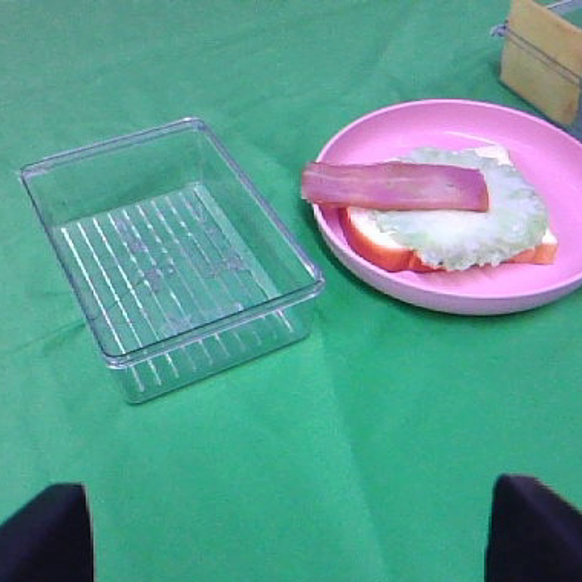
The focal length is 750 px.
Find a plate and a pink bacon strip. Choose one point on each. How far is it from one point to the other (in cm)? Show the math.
Plate: pixel (581, 192), depth ≈ 53.8 cm
Pink bacon strip: pixel (392, 184), depth ≈ 51.0 cm
Offset in the image plane ≈ 13.7 cm
Depth offset = 53.8 - 51.0 = 2.8 cm
Straight-line distance = √(offset in the image plane² + depth offset²) = √(13.7² + 2.8²) = 14.0 cm
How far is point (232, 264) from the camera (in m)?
0.511
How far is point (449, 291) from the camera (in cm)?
45.3
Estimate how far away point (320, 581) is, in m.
0.367
